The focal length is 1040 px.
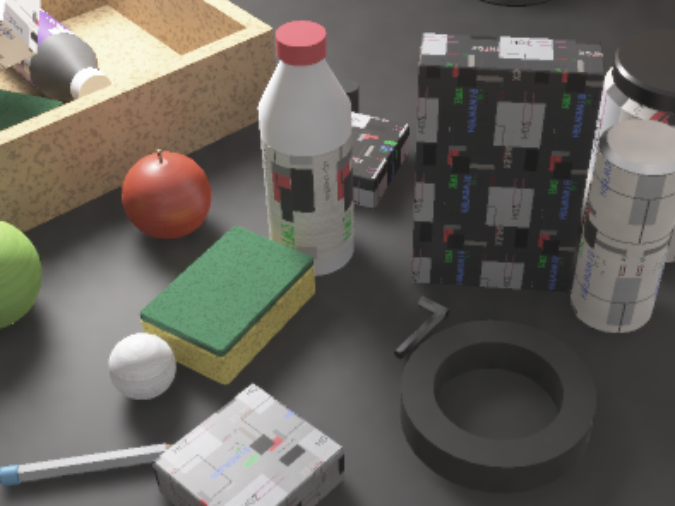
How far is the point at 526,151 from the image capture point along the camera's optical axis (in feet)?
2.048

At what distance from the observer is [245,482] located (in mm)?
549

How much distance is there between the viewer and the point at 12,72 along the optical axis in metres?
0.914

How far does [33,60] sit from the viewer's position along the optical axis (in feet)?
2.782

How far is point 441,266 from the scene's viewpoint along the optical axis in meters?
0.693

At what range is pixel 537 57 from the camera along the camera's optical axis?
0.598m

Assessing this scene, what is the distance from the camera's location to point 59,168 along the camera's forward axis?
29.50 inches

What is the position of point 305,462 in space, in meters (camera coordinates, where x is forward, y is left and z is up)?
(0.558, 0.017, -0.113)

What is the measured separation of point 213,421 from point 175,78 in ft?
0.989

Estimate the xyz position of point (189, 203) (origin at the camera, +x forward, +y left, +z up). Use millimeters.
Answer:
(714, 101, 34)

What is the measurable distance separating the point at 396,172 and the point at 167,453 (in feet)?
1.056

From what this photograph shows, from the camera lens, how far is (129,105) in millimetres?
763

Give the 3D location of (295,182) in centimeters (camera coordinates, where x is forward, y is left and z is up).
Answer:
(66.2, 2.6, 4.4)

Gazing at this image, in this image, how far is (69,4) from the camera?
3.200 ft
